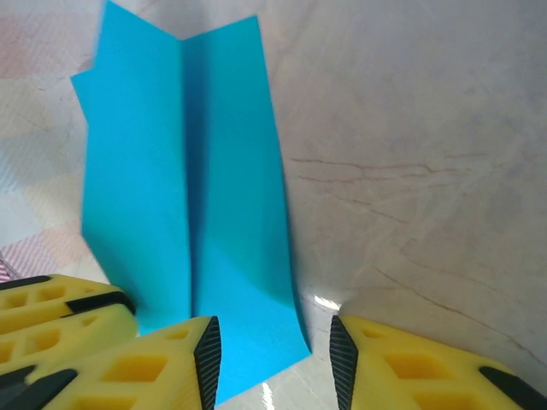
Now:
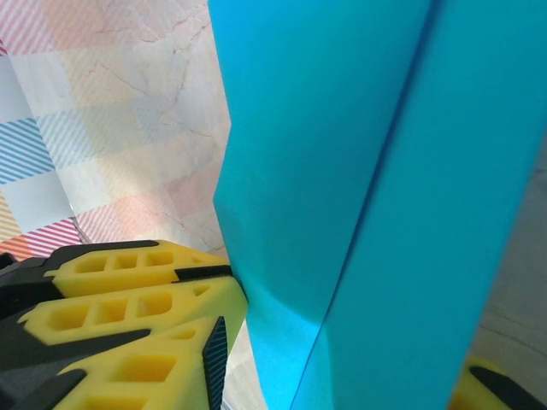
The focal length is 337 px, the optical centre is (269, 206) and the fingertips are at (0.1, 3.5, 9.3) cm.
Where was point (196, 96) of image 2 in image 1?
[80, 133]
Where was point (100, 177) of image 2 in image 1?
[25, 206]
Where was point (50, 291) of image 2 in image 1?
out of view
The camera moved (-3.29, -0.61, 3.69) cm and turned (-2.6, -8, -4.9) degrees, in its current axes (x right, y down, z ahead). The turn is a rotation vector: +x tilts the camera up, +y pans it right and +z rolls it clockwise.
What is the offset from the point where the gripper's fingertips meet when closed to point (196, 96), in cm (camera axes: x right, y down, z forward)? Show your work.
Match in image 1: (80, 133)
Lens distortion: small
Without the rotation = (80, 133) rotated by (2.6, 8, 4.9) degrees = (143, 109)
Shift in x = 143 - 196 = -53 px
Pixels from centre = 143 - 269 = -126 px
Depth = (focal length * move right - pixels from centre * move ahead) / shift = (337 * (-3.29) - (-126) * 3.69) / (-53) = (-1108.73 - (-464.94)) / (-53) = -643.79 / (-53) = 12.1 cm
Right of the camera = (x - centre x) * depth / focal length = (196 - 269) * 12.1 / 337 = -2.6 cm
Down from the camera = (y - centre y) * depth / focal length = (96 - 206) * 12.1 / 337 = -3.9 cm
From the fingertips = (right, down, depth) - fingertips = (-2.6, -3.9, 12.1) - (0.1, 3.5, 9.3) = (-2.7, -7.4, 2.8) cm
Between the fingers? no
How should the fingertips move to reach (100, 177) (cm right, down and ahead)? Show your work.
Match in image 1: (25, 206)
Lens distortion: small
Without the rotation = (25, 206) rotated by (2.6, 8, 4.9) degrees = (91, 174)
Shift in x = 91 - 100 = -9 px, too small to triangulate
Depth by eye: about 28.9 cm
Right of the camera = (x - centre x) * depth / focal length = (100 - 269) * 28.9 / 337 = -14.5 cm
Down from the camera = (y - centre y) * depth / focal length = (177 - 206) * 28.9 / 337 = -2.5 cm
From the fingertips = (right, down, depth) - fingertips = (-14.5, -2.5, 28.9) - (0.1, 3.5, 9.3) = (-14.6, -6.0, 19.6) cm
Between the fingers? no
